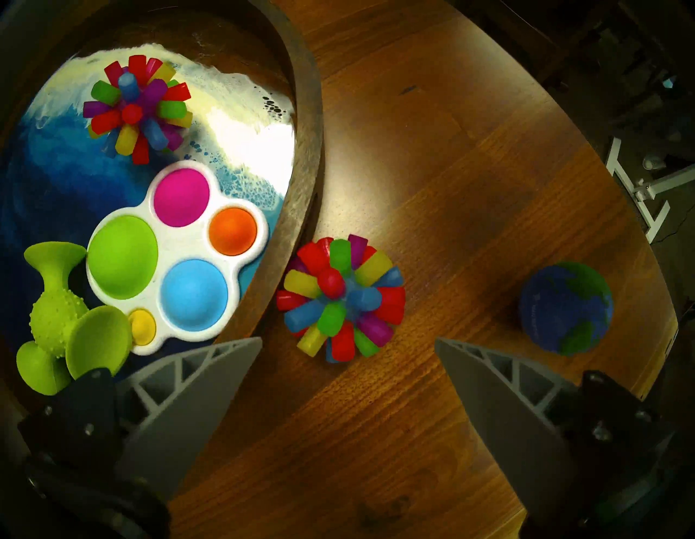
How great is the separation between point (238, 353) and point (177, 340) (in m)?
0.109

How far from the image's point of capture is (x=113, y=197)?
177 millimetres

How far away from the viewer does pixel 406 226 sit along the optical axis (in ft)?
0.660

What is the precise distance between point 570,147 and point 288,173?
0.265 metres

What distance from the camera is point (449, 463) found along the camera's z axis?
18.7cm

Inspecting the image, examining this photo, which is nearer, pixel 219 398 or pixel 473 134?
pixel 219 398

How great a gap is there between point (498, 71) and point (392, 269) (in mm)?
238

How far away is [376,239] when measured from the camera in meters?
0.199

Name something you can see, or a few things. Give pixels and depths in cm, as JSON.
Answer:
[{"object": "white bubble board", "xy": [176, 256], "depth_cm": 17.0}]

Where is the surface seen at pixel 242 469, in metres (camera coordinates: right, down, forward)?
(-0.080, 0.151, 0.179)

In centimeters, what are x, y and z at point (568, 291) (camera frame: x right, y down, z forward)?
(13.7, 1.3, 14.7)

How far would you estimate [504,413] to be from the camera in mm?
68

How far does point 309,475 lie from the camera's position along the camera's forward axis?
0.595 ft

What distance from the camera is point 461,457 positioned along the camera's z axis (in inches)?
7.40

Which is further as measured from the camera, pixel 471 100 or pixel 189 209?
pixel 471 100

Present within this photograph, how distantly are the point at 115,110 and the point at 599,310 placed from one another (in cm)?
32.2

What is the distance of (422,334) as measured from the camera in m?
0.195

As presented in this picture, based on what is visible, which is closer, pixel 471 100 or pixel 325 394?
pixel 325 394
